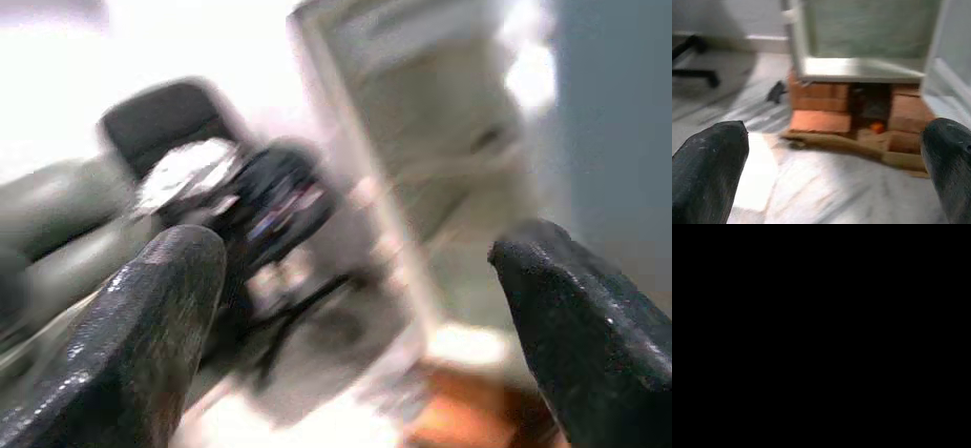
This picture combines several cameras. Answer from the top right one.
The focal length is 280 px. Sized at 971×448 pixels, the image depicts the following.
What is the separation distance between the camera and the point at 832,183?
0.869m

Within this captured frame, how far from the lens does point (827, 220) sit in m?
0.794

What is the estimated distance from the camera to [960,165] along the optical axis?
0.246 ft

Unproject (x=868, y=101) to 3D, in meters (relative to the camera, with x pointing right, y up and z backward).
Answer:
(0.178, 0.040, -1.070)

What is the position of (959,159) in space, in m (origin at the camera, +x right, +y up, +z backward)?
(0.038, -0.013, -0.075)

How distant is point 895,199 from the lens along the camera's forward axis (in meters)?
0.827

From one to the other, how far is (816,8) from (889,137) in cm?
43.9

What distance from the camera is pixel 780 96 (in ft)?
3.774

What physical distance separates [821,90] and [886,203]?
0.410m

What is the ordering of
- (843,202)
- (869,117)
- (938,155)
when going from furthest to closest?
(869,117) > (843,202) > (938,155)

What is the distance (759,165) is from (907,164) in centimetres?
48.6

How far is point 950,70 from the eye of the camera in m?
0.595

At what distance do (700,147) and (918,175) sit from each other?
88.8 cm

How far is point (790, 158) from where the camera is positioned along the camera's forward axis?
37.11 inches

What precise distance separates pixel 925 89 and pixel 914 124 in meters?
0.141

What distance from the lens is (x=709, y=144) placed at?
2.86 inches

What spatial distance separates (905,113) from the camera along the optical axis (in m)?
0.807

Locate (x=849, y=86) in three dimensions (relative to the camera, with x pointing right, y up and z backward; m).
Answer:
(0.090, 0.083, -0.915)

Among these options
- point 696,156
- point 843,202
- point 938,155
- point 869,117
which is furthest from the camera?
point 869,117

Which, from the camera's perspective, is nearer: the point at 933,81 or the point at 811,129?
the point at 933,81

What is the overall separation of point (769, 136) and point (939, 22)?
675 millimetres

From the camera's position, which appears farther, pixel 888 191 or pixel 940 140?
pixel 888 191

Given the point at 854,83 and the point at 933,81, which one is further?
the point at 854,83
